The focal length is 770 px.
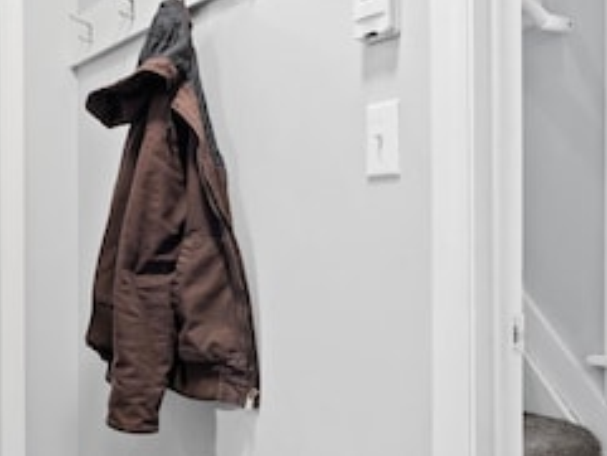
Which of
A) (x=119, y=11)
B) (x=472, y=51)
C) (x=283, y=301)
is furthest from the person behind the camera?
(x=119, y=11)

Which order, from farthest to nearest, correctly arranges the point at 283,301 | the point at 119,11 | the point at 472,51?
1. the point at 119,11
2. the point at 283,301
3. the point at 472,51

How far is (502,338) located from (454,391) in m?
0.11

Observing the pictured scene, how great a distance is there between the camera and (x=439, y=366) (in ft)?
3.90

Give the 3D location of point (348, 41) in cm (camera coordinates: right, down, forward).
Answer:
(8, -33, 141)

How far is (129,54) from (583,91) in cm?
122

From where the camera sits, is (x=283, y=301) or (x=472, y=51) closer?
(x=472, y=51)

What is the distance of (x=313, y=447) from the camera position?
1.45 meters

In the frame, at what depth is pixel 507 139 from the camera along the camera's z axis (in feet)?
3.95

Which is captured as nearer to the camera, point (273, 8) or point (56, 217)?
point (273, 8)

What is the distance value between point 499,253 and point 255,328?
60cm

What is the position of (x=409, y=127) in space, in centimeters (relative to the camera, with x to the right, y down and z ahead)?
(17, -16, 129)

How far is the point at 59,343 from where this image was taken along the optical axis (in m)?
2.34

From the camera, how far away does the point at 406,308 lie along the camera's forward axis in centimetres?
128

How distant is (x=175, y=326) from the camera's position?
62.5 inches

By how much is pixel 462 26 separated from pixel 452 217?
282 millimetres

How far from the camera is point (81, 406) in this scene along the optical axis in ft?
7.63

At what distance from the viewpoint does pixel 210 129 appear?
65.2 inches

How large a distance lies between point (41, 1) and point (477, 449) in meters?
1.90

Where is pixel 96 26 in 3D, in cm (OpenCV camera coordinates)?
(-60, -58, 223)

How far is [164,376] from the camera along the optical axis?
158 cm

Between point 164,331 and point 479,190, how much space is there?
73 centimetres

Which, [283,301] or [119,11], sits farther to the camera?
[119,11]
